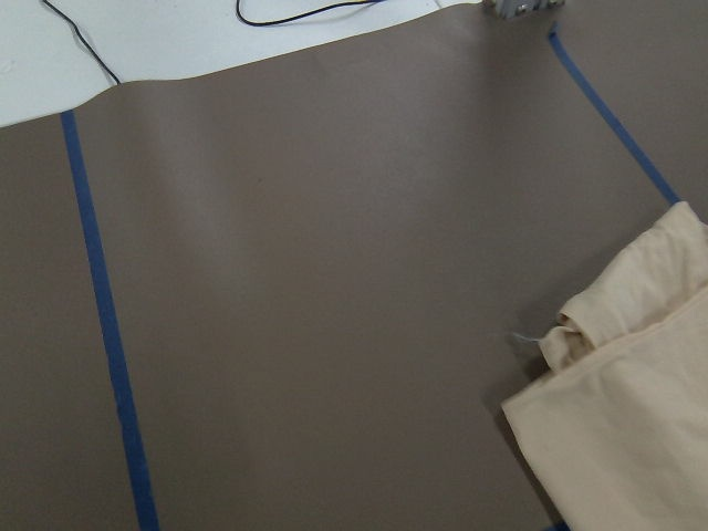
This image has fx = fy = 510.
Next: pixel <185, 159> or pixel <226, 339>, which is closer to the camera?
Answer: pixel <226, 339>
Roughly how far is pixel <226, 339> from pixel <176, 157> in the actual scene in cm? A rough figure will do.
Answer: about 15 cm
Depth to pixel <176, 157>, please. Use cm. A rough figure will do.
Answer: about 38 cm
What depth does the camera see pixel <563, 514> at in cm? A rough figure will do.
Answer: about 28 cm
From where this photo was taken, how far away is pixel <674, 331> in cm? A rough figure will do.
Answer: about 32 cm
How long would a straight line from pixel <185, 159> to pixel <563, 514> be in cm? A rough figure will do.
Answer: about 34 cm
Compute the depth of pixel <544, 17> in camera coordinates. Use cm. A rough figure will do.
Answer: about 46 cm
